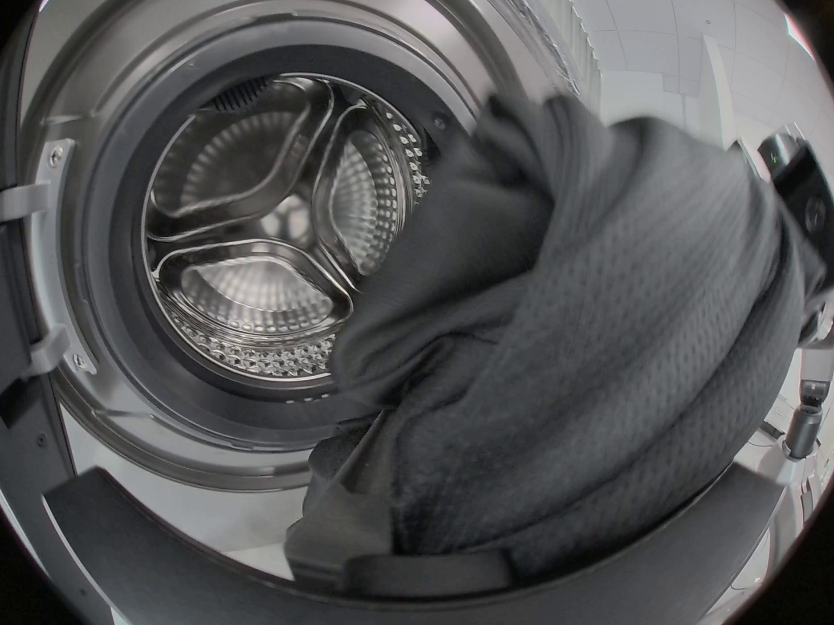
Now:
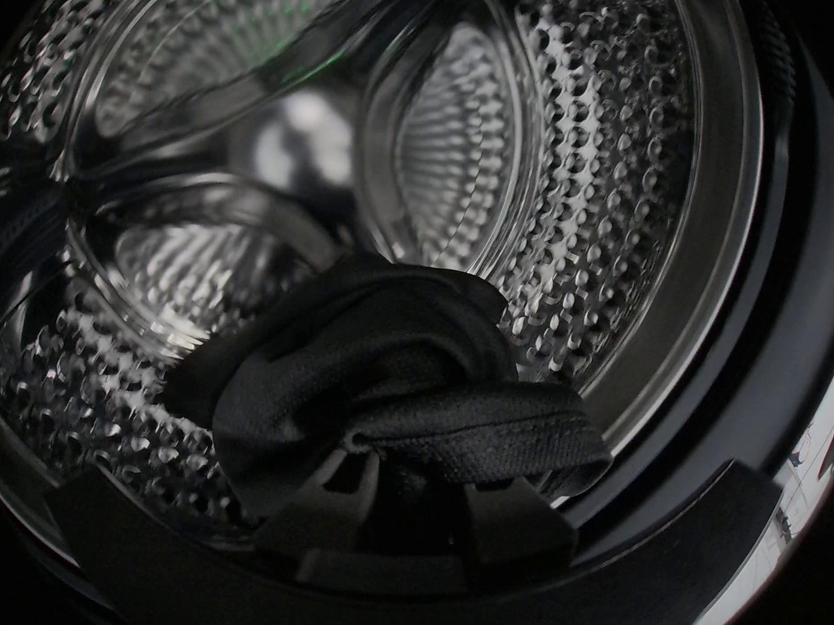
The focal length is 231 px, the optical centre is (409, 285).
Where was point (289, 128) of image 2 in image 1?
[277, 214]
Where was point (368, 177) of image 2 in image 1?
[313, 229]
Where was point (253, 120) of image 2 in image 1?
[261, 213]
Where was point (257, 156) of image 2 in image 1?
[264, 228]
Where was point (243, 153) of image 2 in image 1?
[258, 227]
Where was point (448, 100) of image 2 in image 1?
[345, 183]
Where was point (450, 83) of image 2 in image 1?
[345, 174]
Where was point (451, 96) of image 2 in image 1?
[347, 180]
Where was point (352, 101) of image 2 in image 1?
[302, 199]
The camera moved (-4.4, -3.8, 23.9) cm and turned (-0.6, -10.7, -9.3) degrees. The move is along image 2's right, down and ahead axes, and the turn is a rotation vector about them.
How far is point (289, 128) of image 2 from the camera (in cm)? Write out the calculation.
Match in image 1: (277, 214)
Lens distortion: too large to triangulate
Depth by eye ~ 13.1 cm
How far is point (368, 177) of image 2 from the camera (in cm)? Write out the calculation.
Match in image 1: (313, 229)
Lens distortion: small
Without the rotation = (313, 229) rotated by (0.6, 10.7, 9.3) degrees = (370, 219)
Shift in y = 219 - 177 = 42 px
Pixels from centre = 219 - 285 = -66 px
Depth = (focal length * move down - pixels from centre * move ahead) / shift = (231 * (-3.8) - (-66) * 23.9) / 42 = (-877.8 - (-1577.4)) / 42 = 699.6 / 42 = 16.7 cm
